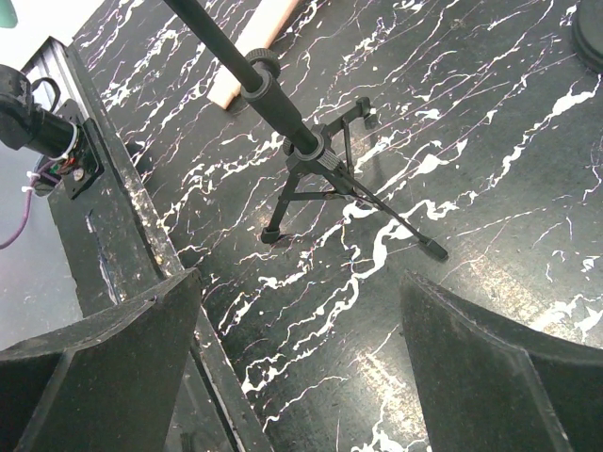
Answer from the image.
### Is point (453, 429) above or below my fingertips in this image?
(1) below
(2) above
1

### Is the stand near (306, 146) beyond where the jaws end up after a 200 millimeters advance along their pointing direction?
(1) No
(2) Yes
1

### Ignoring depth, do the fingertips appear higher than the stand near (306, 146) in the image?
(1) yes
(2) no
2

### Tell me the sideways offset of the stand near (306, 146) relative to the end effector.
4 millimeters right

